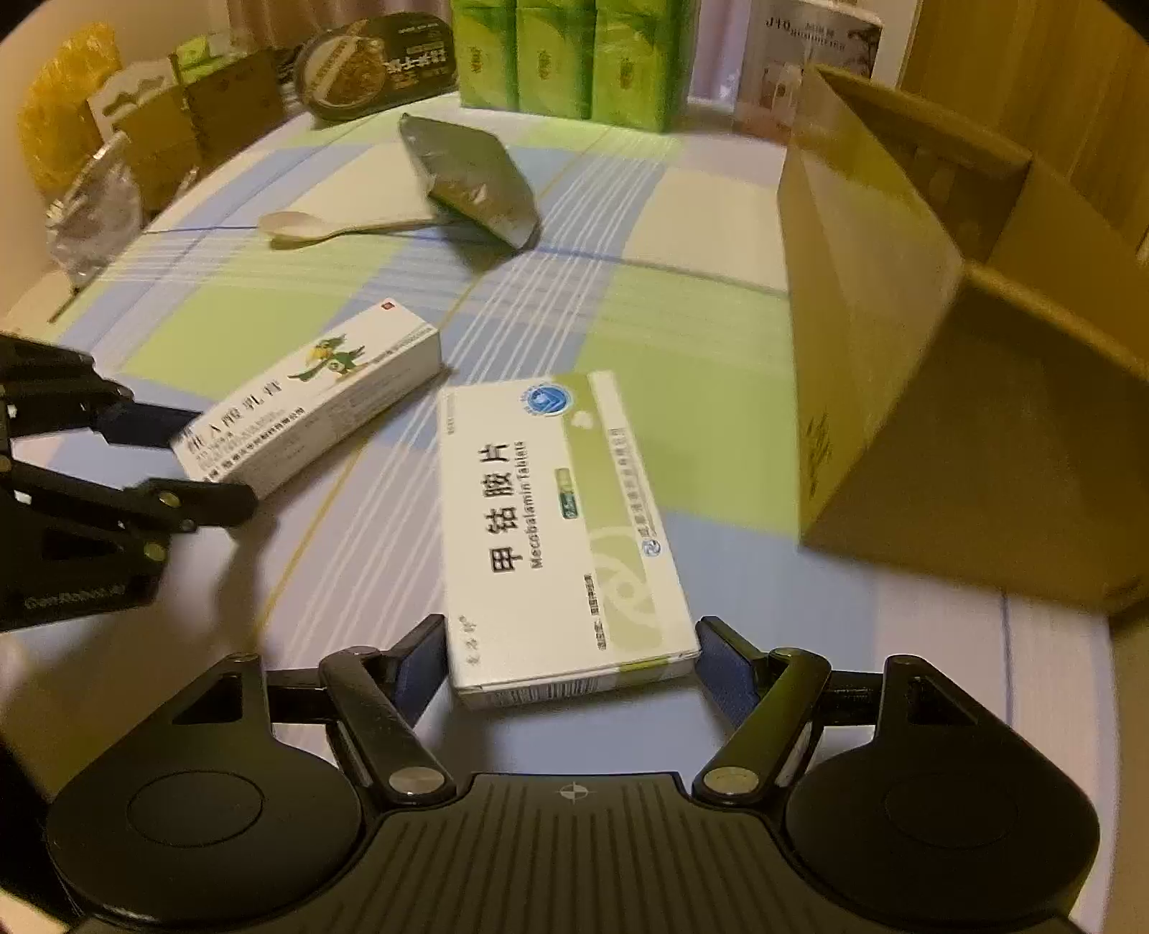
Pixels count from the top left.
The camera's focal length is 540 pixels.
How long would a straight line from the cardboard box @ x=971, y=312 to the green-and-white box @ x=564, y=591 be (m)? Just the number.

0.125

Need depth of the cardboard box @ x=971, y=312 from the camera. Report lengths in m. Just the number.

0.099

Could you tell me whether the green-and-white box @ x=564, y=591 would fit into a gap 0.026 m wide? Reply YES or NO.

NO.

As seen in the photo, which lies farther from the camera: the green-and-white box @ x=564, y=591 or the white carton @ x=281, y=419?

white carton

